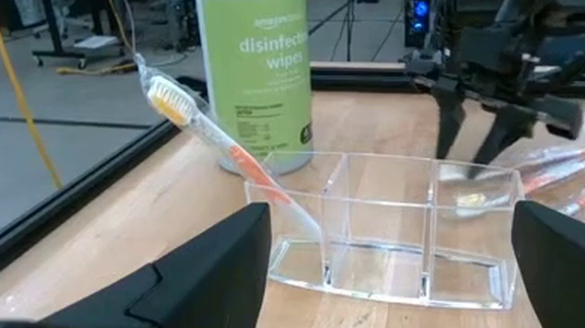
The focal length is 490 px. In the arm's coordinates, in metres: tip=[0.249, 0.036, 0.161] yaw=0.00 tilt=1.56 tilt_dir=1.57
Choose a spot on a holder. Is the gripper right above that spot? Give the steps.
Holder: at (385, 235)
Going straight down, the gripper lands: below the image
Error right in the image ≈ 0.017 m
Error up in the image ≈ 0.263 m
Image right, in the arm's axes = (cos(yaw), sin(yaw)) = (cos(0.00), sin(0.00)) = (1.000, 0.000)
Image up, in the arm's axes = (-sin(yaw), cos(yaw)) = (0.000, 1.000)
Move = error right × image right + error up × image up = 0.017 × (1.000, 0.000) + 0.263 × (0.000, 1.000) = (0.017, 0.263) m
Goal = tip + move = (0.249, 0.036) + (0.017, 0.263) = (0.266, 0.299) m
Distance to move = √(0.017² + 0.263²) = 0.264 m
Lined up (within 0.02 m)? 0.264 ≥ 0.02, so no
